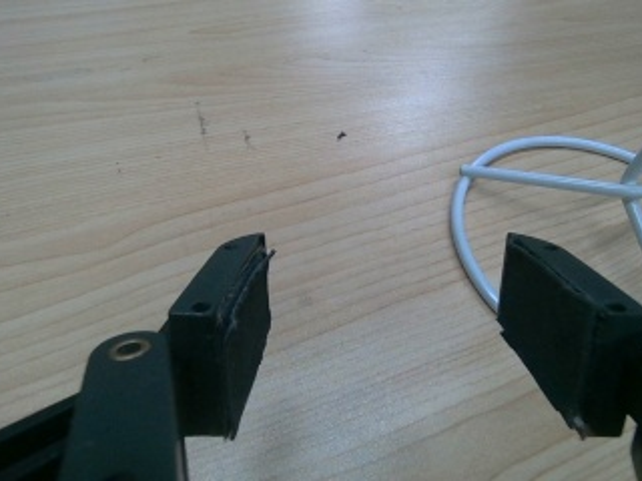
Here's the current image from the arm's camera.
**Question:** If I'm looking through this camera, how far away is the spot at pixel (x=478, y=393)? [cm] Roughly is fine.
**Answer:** About 15 centimetres.

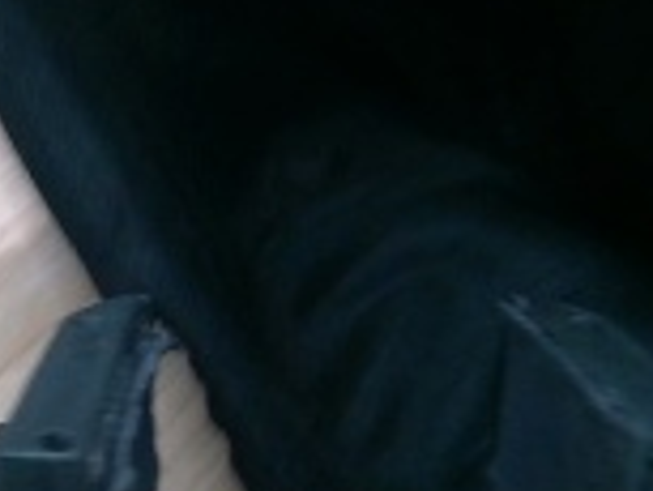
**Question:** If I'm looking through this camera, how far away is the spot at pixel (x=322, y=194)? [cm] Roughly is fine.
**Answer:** About 18 centimetres.

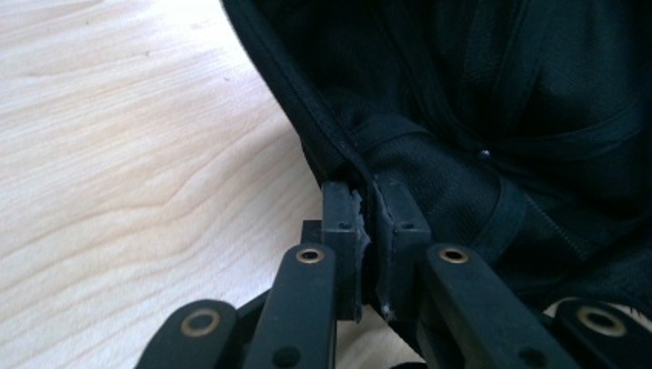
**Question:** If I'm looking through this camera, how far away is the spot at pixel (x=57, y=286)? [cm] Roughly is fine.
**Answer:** About 12 centimetres.

